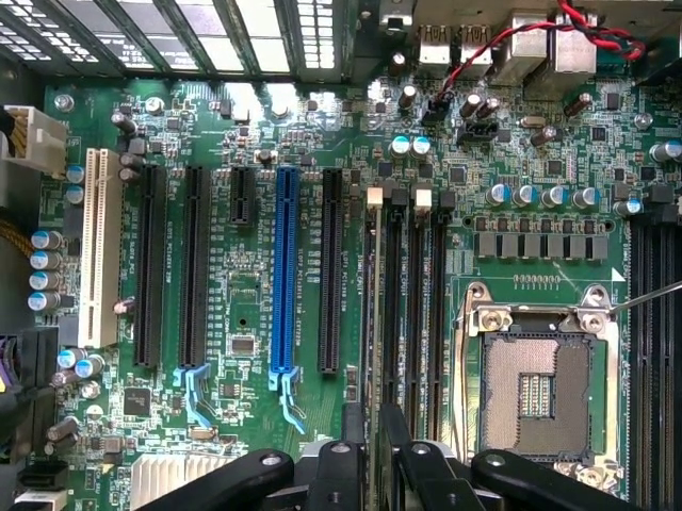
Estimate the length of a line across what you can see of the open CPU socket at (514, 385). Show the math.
Actual span ≈ 7.8 cm
Edges: (452, 384), (618, 388)
Apparent span = √((618 - 452)² + (388 - 384)²) = 166 px
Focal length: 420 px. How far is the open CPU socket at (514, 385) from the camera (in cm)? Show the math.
Distance from the camera = focal length · actual span / apparent span = 420 · 7.8 / 166 = 19.7 cm
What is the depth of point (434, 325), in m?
0.191
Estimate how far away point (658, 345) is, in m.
0.193
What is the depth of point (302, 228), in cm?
19.4
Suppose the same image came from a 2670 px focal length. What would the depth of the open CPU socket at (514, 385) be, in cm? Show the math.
Distance from the camera = focal length · actual span / apparent span = 2670 · 7.8 / 166 = 125.5 cm
